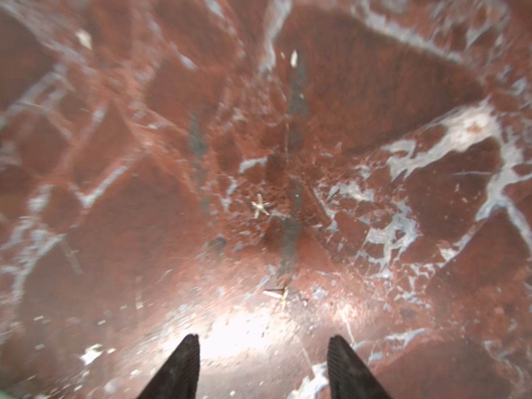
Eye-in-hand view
Along the gripper's pointing direction, the earrings at (262, 209) lies ahead of the fingertips by 4.8 cm.
For a straight-on approach to the earrings at (262, 209), shift the end effector 0.1 cm to the left and 3.3 cm up.
